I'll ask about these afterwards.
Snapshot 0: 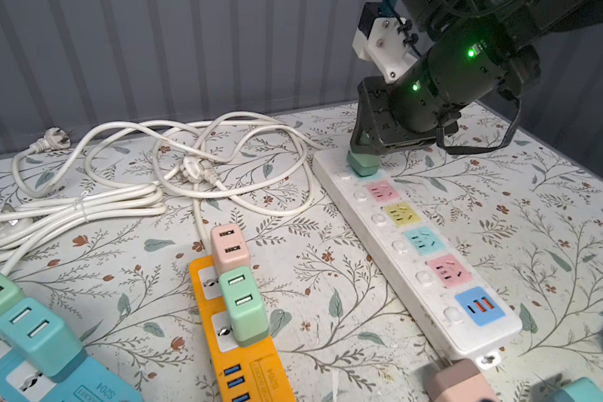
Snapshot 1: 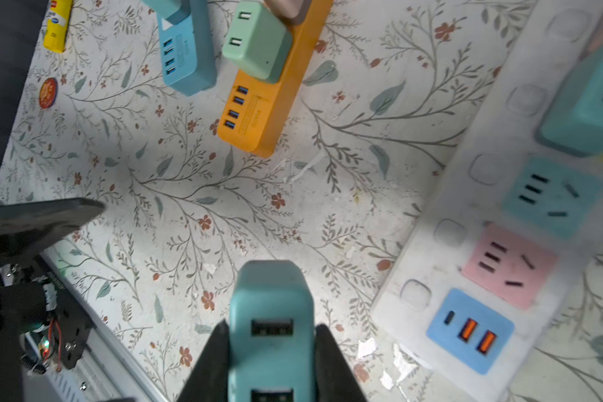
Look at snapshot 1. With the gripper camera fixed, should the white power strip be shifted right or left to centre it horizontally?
Left.

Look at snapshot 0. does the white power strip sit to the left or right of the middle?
Right.

